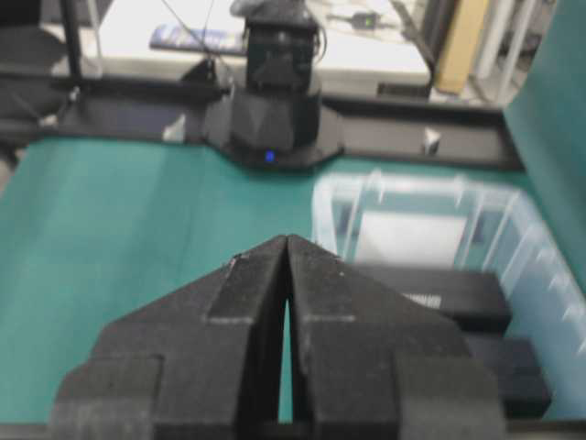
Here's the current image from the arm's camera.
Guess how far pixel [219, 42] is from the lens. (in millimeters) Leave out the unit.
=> 1127
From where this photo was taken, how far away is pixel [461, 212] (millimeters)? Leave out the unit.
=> 536
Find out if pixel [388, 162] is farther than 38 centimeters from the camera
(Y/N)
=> Y.
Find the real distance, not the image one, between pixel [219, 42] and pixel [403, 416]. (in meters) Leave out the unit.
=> 1.125
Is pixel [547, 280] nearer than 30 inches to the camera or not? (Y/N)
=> Y.
